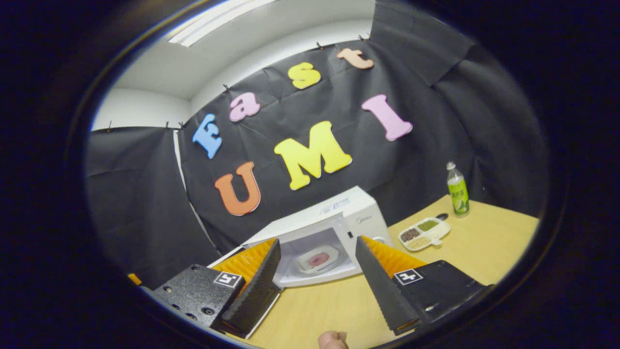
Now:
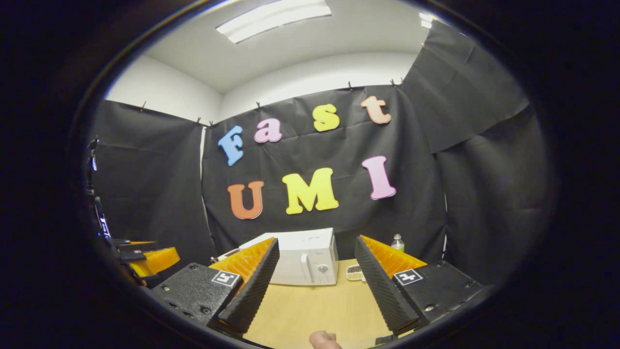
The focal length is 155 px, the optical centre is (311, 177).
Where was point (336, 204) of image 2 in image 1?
[349, 159]
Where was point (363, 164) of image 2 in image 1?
[363, 107]
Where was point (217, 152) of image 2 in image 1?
[194, 150]
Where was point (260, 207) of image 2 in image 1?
[258, 193]
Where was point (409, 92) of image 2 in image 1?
[381, 41]
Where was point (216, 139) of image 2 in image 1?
[190, 137]
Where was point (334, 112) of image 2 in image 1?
[311, 68]
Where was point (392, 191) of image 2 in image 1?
[408, 126]
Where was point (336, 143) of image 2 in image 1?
[325, 95]
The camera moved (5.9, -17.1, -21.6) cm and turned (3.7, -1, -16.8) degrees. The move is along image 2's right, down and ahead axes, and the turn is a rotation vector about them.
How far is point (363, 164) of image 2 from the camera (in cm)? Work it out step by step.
In image 1: (363, 107)
Lens distortion: too large to triangulate
Depth by eye ≈ 92.7 cm
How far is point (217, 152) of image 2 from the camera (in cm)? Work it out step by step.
In image 1: (194, 150)
Lens distortion: too large to triangulate
Depth by eye ≈ 111.0 cm
